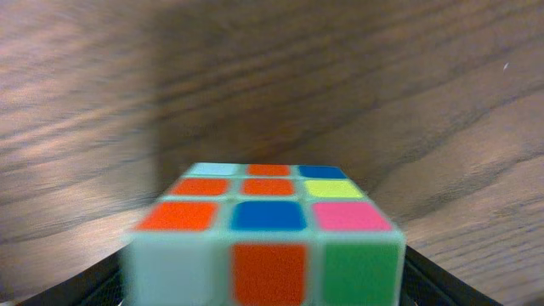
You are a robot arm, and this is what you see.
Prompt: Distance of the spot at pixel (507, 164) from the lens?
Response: About 4.4 in

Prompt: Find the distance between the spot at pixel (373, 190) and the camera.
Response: About 4.4 in

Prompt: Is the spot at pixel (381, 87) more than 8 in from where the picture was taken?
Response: No

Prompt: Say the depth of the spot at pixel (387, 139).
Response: About 4.3 in

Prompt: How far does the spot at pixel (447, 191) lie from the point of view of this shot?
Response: About 4.5 in

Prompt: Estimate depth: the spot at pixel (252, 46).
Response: About 4.0 in

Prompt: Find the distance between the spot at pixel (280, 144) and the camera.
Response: About 4.3 in

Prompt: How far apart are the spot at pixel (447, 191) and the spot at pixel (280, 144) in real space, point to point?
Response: About 2.9 in

